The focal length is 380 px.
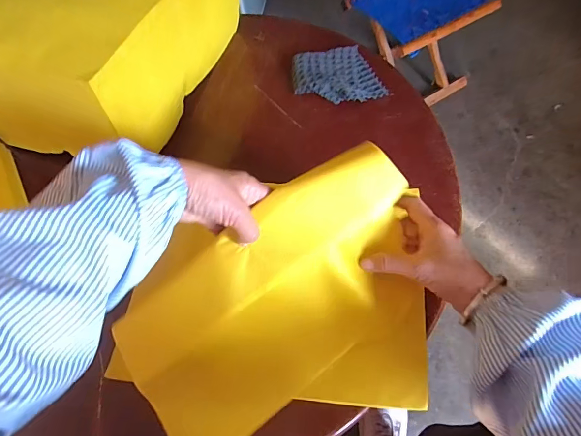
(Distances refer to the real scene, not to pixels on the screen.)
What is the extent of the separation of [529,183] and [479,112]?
29.0 centimetres

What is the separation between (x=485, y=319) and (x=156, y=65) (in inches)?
18.91

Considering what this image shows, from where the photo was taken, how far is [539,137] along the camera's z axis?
123.4 centimetres

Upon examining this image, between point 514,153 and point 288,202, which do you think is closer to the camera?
point 288,202

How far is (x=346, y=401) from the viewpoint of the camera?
1.355 feet

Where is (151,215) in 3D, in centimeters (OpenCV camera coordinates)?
(-10.3, -0.2, 28.6)

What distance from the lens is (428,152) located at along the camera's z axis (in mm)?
552

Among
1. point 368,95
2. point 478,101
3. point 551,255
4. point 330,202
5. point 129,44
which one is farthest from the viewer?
point 478,101

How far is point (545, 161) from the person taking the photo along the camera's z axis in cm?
122.9

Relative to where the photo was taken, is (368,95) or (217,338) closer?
(217,338)

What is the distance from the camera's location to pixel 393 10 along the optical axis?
1046 mm

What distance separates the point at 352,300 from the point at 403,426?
1.882ft

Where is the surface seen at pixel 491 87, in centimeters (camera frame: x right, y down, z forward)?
(67.0, -43.4, 127.7)

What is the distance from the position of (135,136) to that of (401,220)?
1.174 ft

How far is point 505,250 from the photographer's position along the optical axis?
1.028m

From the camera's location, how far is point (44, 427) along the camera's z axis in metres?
0.394

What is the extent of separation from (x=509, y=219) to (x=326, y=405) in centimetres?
89.2

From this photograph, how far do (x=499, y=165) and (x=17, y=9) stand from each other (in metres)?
1.177

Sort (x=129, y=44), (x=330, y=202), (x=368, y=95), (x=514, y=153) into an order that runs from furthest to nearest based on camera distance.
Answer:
1. (x=514, y=153)
2. (x=368, y=95)
3. (x=129, y=44)
4. (x=330, y=202)

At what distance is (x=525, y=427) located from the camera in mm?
287

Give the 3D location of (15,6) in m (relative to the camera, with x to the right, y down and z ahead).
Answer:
(-0.325, -0.249, 0.452)

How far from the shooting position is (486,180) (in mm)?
1146

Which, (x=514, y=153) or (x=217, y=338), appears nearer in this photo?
(x=217, y=338)
